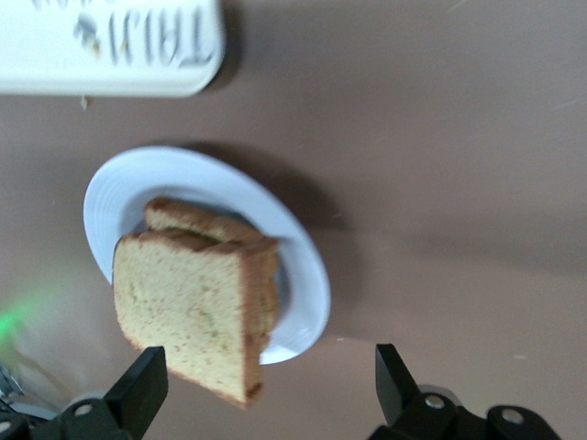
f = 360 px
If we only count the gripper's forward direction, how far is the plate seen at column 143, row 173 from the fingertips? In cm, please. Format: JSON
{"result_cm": 10.6}
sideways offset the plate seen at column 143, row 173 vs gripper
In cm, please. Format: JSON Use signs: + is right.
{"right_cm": -9.9}
